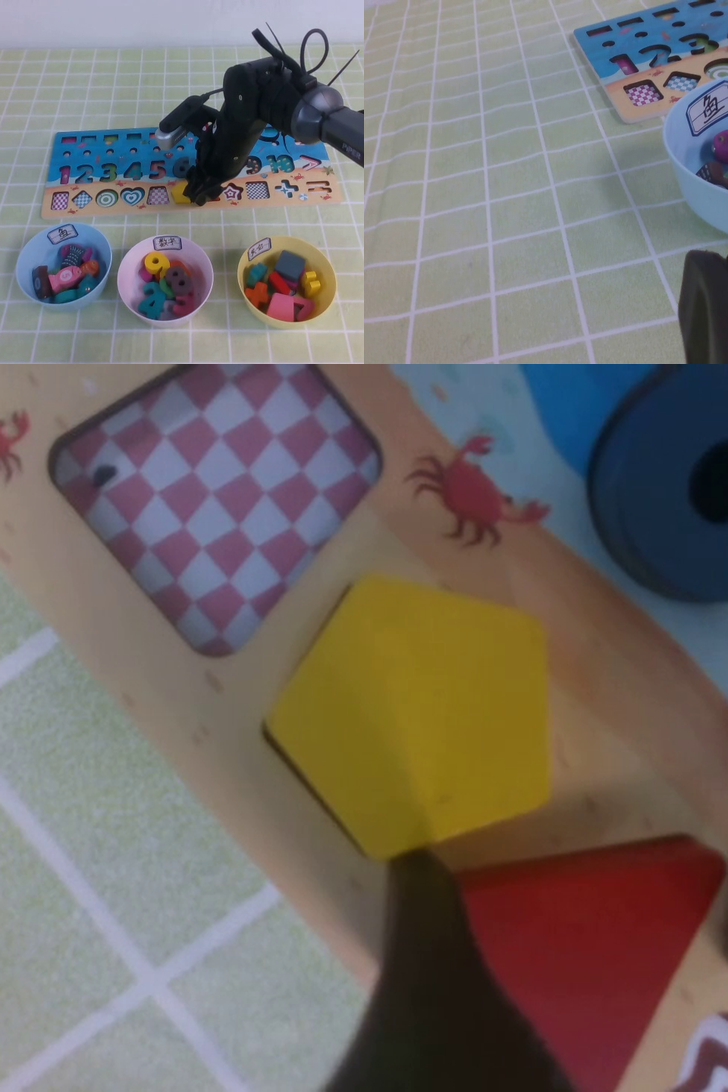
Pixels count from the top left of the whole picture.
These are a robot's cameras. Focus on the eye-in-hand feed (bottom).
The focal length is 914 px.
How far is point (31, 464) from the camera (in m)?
0.12
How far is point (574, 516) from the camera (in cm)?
12.0
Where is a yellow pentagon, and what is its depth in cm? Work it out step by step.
Position in the image: (422, 713)
Endpoints: (281, 752), (546, 660)
Apparent span = √((546 − 281)² + (752 − 660)²) = 281 px
True span ≈ 3.7 cm
Distance = focal length × true span / apparent span = 914 × 3.7 / 281 = 12.0 cm
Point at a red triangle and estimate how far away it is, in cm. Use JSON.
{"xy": [596, 947], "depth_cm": 12.0}
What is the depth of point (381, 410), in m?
0.12
